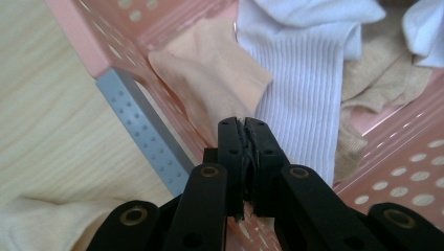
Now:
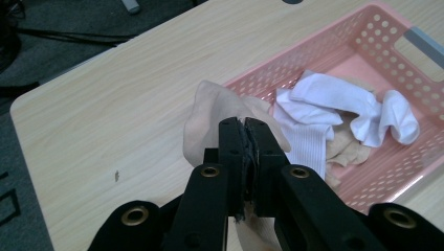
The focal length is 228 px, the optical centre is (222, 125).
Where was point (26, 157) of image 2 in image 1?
out of view
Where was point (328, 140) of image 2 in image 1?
[349, 60]
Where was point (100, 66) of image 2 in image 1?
out of view
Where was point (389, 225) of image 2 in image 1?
on the gripper
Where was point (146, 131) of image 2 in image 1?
[5, 72]
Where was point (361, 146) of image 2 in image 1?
[415, 69]
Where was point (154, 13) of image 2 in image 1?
out of view
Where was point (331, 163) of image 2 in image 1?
[351, 108]
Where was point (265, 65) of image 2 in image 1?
out of view
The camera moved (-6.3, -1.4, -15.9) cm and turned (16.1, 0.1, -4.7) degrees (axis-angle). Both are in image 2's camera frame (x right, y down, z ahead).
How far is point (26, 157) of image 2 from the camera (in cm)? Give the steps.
In image 1: out of view, so can't triangulate
Estimated depth ~ 35.2 cm
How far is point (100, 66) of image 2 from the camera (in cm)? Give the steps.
In image 1: out of view, so can't triangulate
Estimated depth ~ 40.6 cm
